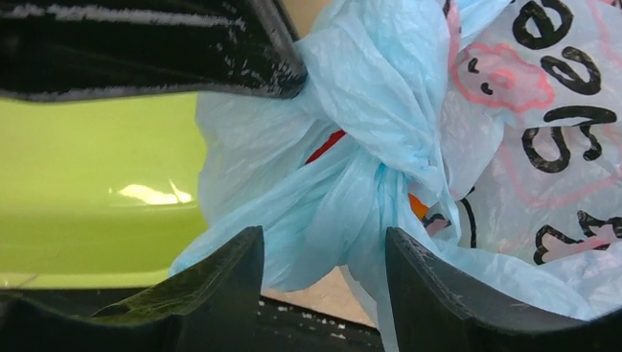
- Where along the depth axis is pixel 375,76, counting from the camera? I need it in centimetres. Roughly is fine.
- 11 centimetres.
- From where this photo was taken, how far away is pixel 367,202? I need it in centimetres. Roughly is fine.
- 13 centimetres.
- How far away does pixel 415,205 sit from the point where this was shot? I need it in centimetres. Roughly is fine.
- 14 centimetres.
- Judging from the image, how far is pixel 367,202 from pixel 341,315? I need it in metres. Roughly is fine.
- 0.21 metres.
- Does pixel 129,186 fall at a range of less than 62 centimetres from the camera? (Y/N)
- Y.
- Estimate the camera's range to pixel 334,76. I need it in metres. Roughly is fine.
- 0.12 metres.
